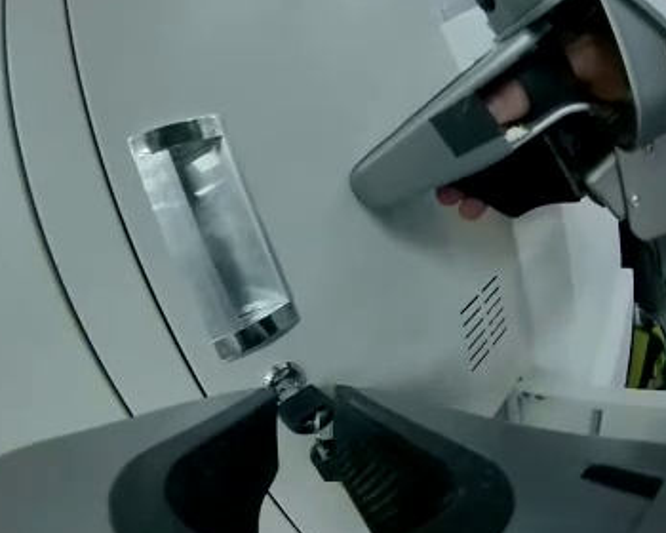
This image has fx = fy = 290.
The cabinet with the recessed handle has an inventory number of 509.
(1) Compute the depth of the point at (469,141) in camera coordinates.
Solution: Somewhere near 10.2 cm.
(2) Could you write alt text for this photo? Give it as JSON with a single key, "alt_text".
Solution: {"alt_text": "Wrist-camera view of a gripper at a key in the lock of a pale metal cabinet, with a second hand-held gripper at the upper right."}
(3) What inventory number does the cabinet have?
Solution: The cabinet's inventory number is 509.
(4) Out of the door at (326,50) and the chrome recessed handle at (208,235), which one is the farther away?
Solution: The more distant is the door.
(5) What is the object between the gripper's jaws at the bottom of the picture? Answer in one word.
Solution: Key
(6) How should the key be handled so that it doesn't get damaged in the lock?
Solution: Grip the head firmly, turn gently.
